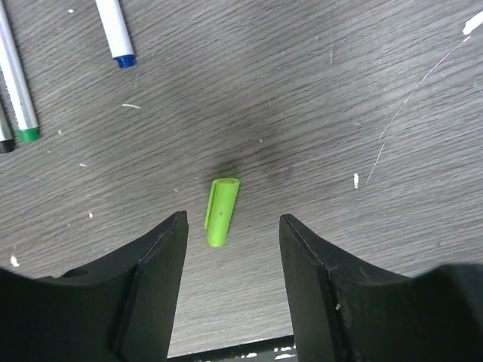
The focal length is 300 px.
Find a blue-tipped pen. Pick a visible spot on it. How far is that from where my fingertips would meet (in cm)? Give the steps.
Where the fingertips would meet: at (233, 220), depth ≈ 14.9 cm
Blue-tipped pen: at (115, 30), depth ≈ 13.4 cm
Forward = object depth − fingertip depth = 13.4 − 14.9 = -1.5 cm
Right of the fingertips ≈ -5.4 cm
Down from the fingertips ≈ -8.8 cm
Straight-line distance = √(forward² + right² + down²) = √((-1.5)² + (-5.4)² + (-8.8)²) = 10.4 cm
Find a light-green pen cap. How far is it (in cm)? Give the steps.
Pixel: (221, 211)
Edges: (206, 208), (231, 214)
Size in the image = √((231 − 206)² + (214 − 208)²) = 26 px
Physical size ≈ 1.5 cm
Distance from the camera = focal length × physical size ÷ size in the image = 300 × 1.5 ÷ 26 = 17.3 cm
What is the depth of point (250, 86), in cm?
14.4
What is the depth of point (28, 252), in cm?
20.5
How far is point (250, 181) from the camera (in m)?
0.163
